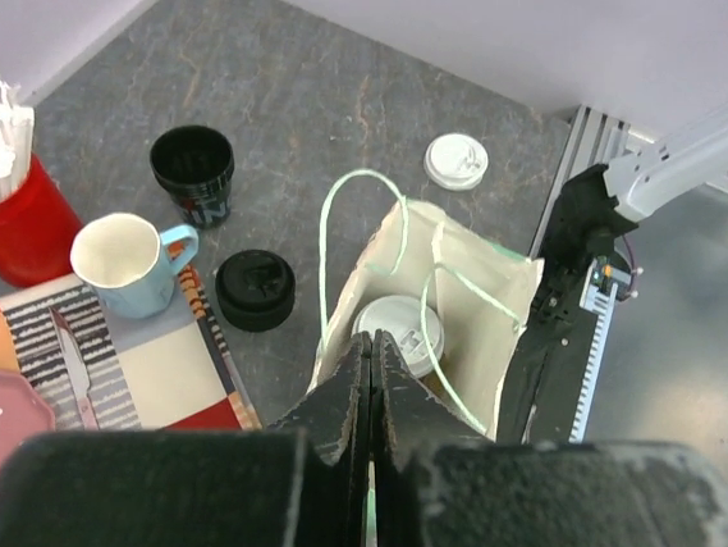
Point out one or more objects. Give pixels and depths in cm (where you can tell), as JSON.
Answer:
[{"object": "white lid", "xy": [398, 328]}, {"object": "loose black lid", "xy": [255, 288], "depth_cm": 56.1}]

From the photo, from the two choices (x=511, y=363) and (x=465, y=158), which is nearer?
(x=511, y=363)

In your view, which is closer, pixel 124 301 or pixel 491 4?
pixel 124 301

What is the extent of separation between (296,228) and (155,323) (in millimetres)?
208

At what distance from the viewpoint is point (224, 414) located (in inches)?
21.22

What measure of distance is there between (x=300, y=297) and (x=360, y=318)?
0.153m

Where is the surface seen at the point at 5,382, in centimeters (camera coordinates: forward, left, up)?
(52.0, 36.9, -11.2)

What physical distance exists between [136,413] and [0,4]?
54.2 cm

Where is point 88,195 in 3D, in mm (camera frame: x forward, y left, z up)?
(649, 353, 100)

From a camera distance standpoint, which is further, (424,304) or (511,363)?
(511,363)

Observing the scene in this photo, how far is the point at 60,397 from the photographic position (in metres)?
0.531

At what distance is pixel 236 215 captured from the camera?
0.662 meters

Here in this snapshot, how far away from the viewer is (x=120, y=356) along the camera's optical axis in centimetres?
55.8

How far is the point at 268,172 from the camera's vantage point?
2.297 ft

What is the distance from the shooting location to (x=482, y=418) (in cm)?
33.8

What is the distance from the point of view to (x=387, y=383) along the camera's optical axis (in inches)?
3.97

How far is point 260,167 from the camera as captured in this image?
702 mm

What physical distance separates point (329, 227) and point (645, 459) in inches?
25.43
